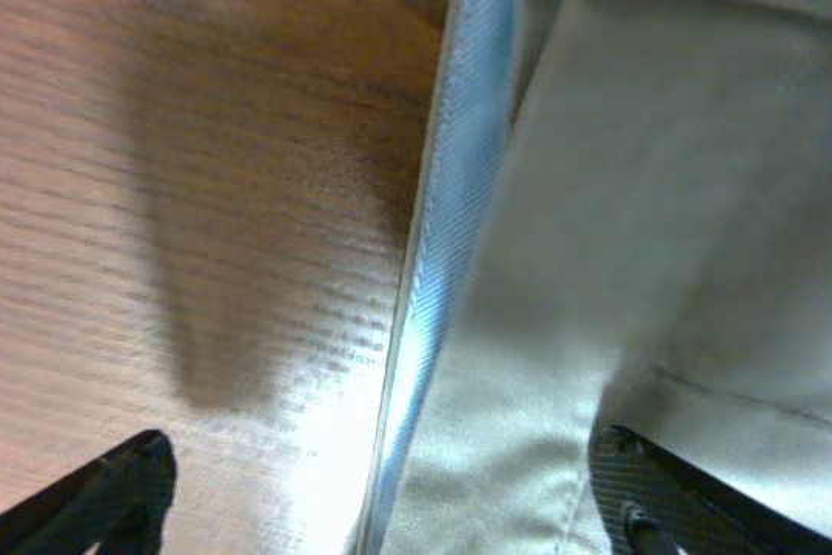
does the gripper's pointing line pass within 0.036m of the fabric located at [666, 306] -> no
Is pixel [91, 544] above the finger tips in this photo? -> no
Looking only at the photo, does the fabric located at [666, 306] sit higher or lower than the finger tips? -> higher
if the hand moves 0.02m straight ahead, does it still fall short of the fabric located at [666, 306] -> no
